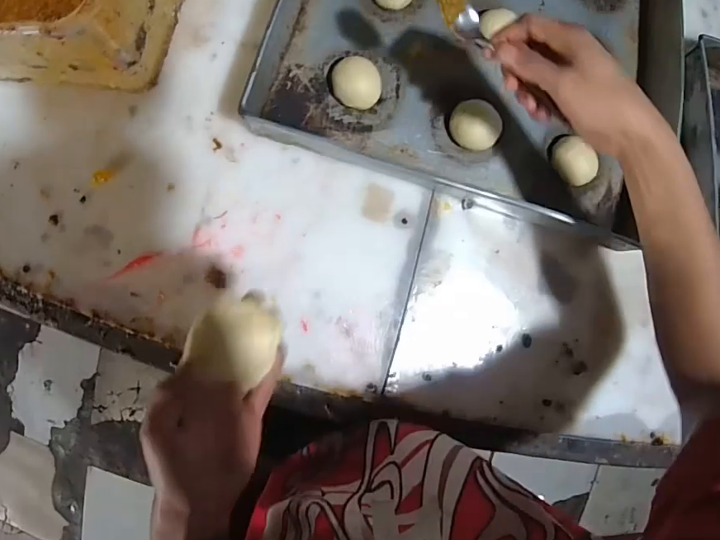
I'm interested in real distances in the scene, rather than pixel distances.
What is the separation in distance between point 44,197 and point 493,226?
466 mm

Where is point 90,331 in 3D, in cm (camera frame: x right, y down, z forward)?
(-28.1, 7.3, 48.0)

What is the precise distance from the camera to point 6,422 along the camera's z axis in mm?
1281

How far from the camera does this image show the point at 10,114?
17.68 inches

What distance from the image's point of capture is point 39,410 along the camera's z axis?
1292mm

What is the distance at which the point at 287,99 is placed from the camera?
467mm

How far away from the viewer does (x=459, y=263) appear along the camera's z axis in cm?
49.0

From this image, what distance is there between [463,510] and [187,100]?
0.443 meters

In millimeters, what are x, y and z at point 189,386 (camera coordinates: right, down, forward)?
(-106, 76, 303)

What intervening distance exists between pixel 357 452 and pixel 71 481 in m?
1.345

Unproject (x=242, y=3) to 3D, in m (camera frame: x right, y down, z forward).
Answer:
(-0.120, -0.277, 0.467)

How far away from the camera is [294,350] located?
0.477m

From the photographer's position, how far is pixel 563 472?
4.498 ft

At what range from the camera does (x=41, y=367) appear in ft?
4.281

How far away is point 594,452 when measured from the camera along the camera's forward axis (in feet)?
1.702

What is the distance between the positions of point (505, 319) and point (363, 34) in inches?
12.64

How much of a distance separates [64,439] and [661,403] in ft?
5.003

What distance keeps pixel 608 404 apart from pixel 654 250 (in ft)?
0.793
